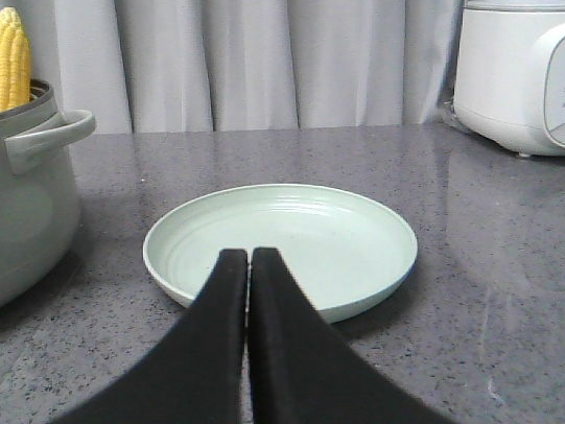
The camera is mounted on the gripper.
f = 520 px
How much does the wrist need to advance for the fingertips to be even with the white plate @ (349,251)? 9.4 in
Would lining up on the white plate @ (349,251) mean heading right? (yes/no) Yes
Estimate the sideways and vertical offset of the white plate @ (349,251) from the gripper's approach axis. Right: 3.0 in; down: 5.4 in
